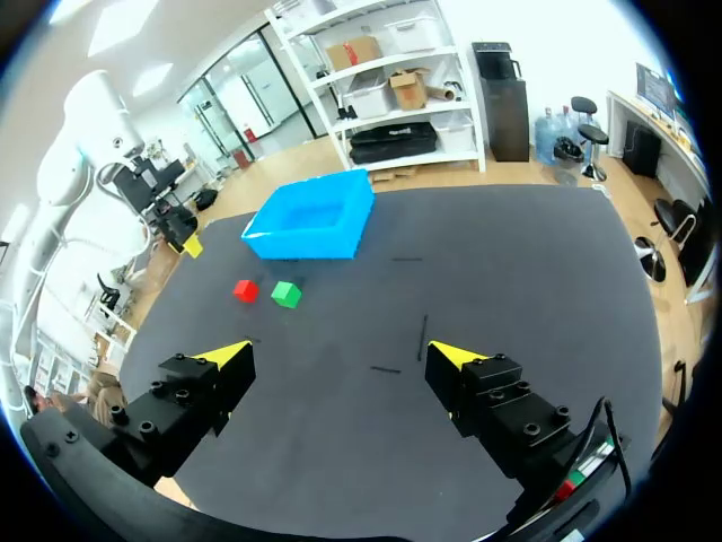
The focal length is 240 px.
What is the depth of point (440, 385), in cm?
9.0
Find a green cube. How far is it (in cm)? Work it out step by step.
Position in the image: (287, 294)
Opposite edges: (274, 288), (299, 301)
Apparent span = √((299 - 274)² + (301 - 288)²) = 28 px
Actual span ≈ 4.5 cm
Distance from the camera = focal length × actual span / apparent span = 240 × 4.5 / 28 = 38.6 cm
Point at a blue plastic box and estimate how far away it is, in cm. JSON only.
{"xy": [314, 217], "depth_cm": 51.4}
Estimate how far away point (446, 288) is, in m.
0.292
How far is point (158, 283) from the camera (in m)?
2.308
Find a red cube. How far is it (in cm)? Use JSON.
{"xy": [246, 288], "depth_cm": 40.4}
